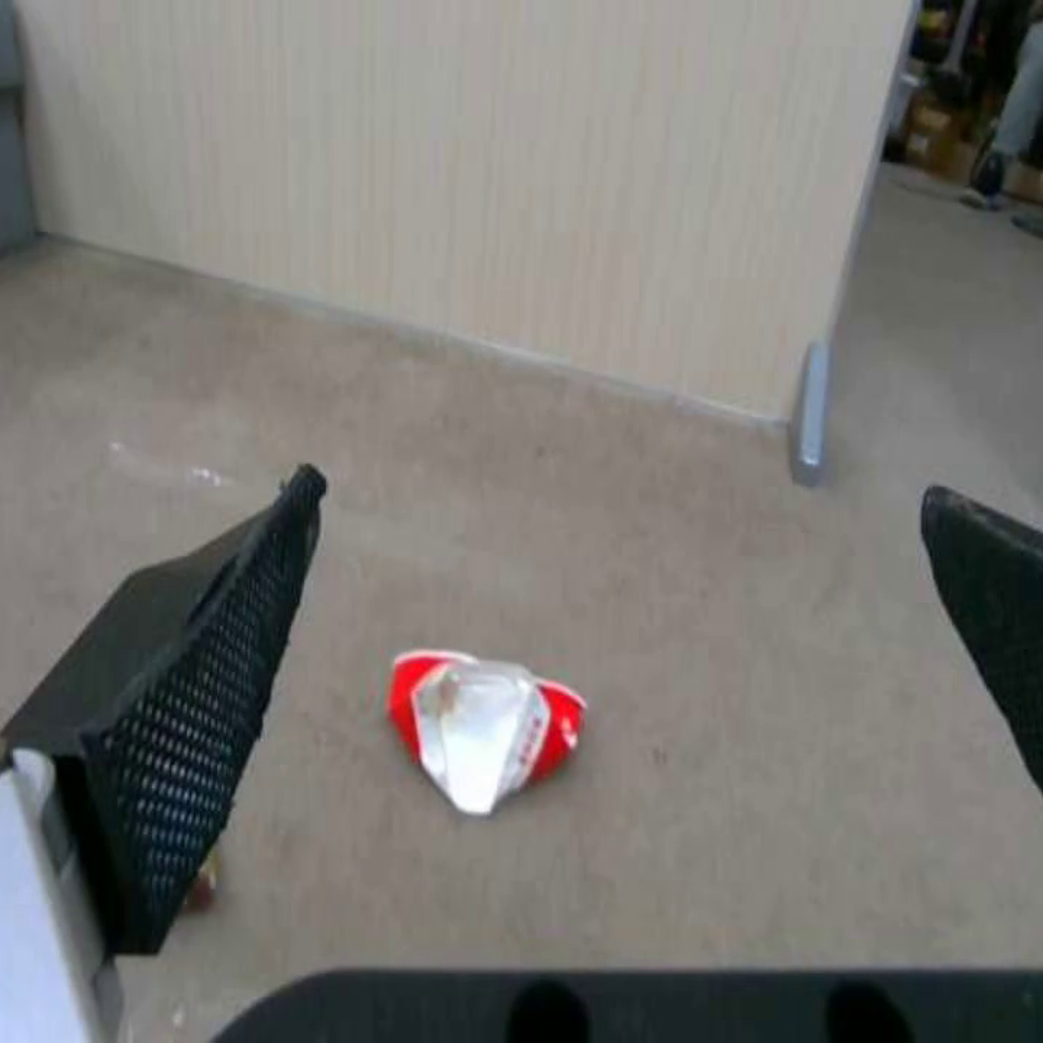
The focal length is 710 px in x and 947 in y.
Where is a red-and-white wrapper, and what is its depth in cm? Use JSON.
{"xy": [490, 729], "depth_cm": 54.7}
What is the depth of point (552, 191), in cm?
104.0
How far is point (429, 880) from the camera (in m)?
0.496
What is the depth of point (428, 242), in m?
1.086
